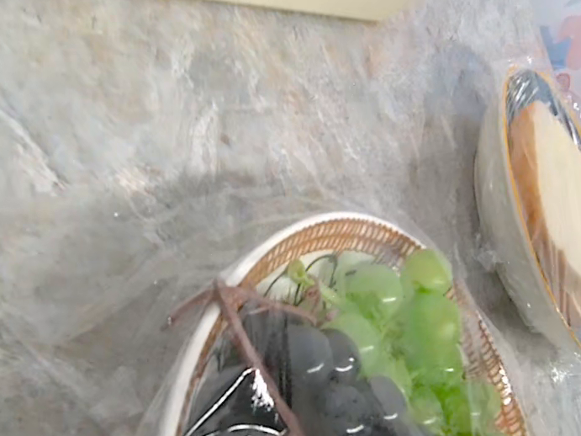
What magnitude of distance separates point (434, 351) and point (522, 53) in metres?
0.439

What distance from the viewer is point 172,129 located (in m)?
0.202

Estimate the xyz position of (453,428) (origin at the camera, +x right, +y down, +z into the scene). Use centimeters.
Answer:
(5.9, 7.3, 20.3)

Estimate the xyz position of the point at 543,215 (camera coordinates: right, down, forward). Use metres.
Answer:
(0.147, 0.001, 0.344)

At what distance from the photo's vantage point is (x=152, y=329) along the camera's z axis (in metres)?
0.170

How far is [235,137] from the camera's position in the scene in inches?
8.86

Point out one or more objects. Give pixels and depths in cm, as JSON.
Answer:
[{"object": "bread dish", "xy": [505, 221], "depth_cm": 34.1}]

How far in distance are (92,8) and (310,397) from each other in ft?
0.450

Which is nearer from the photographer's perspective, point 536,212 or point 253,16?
point 253,16

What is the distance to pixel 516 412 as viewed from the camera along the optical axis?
0.250 metres

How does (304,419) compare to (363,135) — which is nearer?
(304,419)

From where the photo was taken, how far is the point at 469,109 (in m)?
0.424

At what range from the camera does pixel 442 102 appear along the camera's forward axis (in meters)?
0.389

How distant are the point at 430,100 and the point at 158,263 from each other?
0.249 meters

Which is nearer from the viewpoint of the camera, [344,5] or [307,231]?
[307,231]

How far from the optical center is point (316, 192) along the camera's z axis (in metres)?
0.255

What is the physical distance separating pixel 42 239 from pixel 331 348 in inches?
3.39

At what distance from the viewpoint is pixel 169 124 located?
0.661 ft
